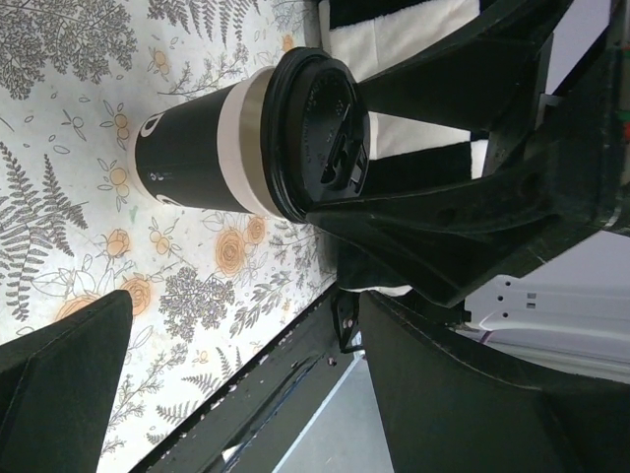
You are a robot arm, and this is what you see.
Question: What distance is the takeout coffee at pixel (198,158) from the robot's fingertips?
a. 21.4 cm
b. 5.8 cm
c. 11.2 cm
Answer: c. 11.2 cm

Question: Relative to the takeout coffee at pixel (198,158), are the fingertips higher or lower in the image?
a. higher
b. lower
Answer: b. lower

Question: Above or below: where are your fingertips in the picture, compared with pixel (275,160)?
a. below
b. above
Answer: a. below

